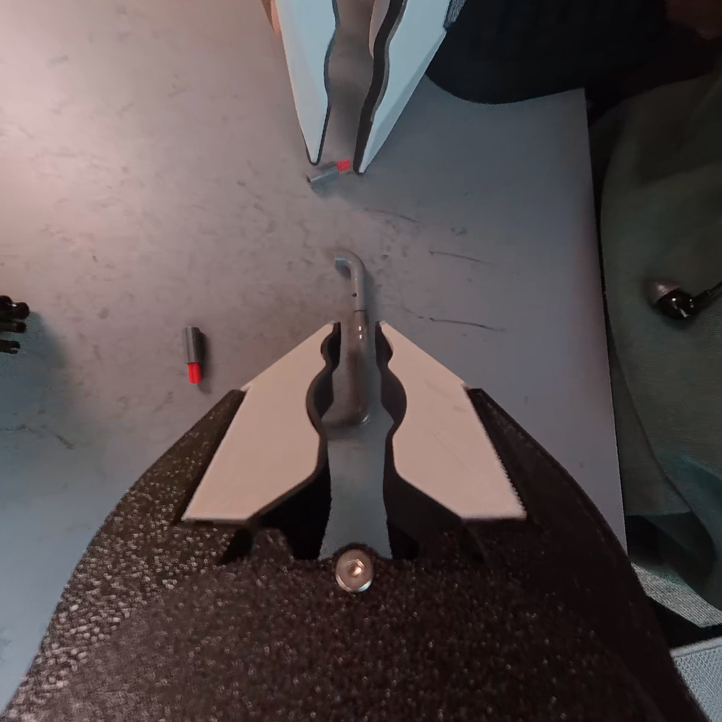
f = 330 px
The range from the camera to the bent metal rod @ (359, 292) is 16cm.
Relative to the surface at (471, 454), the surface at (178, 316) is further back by 8cm.
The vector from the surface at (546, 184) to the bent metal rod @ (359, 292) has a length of 14cm.
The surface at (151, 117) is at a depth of 16cm.
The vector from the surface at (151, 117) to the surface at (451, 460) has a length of 21cm.
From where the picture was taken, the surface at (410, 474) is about 7cm away.
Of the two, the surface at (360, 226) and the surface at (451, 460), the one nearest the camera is the surface at (451, 460).
